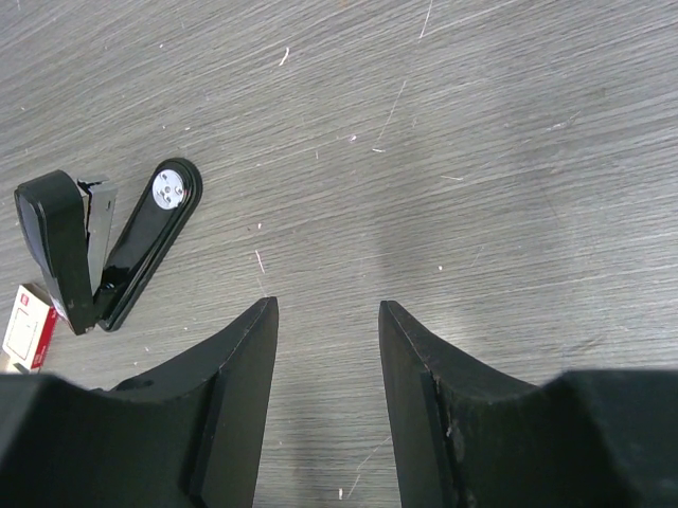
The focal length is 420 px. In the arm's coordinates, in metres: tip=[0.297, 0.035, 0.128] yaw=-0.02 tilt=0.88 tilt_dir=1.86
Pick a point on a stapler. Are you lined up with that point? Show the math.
Stapler: pixel (65, 212)
Spot straight below the gripper: (395, 278)
Gap right in the picture ~ -0.163 m
Gap up in the picture ~ 0.039 m
Picture right, in the arm's axes = (cos(yaw), sin(yaw)) = (cos(-0.02), sin(-0.02)) = (1.000, -0.020)
Picture up, in the arm's axes = (-sin(yaw), cos(yaw)) = (0.020, 1.000)
Move = gap right * picture right + gap up * picture up = -0.163 * (1.000, -0.020) + 0.039 * (0.020, 1.000) = (-0.162, 0.042) m
Target = tip + move = (0.297, 0.035) + (-0.162, 0.042) = (0.135, 0.077) m
Distance to move = sqrt((-0.162)**2 + 0.042**2) = 0.167 m
Lined up (within 0.02 m)? 0.167 >= 0.02, so no
